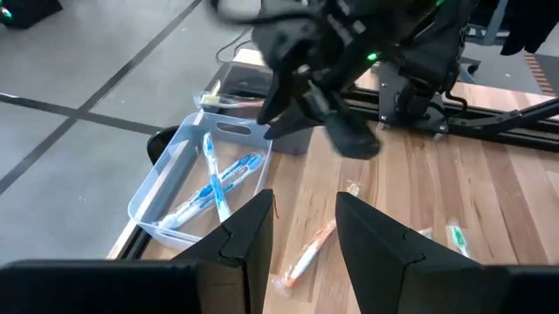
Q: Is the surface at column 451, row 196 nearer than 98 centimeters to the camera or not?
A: Yes.
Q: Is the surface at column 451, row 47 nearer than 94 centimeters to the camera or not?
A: Yes.
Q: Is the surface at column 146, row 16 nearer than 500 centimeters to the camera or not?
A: Yes.
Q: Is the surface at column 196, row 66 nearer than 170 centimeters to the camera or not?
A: No.
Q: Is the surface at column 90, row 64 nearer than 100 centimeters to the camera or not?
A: No.
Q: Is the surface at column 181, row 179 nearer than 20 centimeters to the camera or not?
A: No.
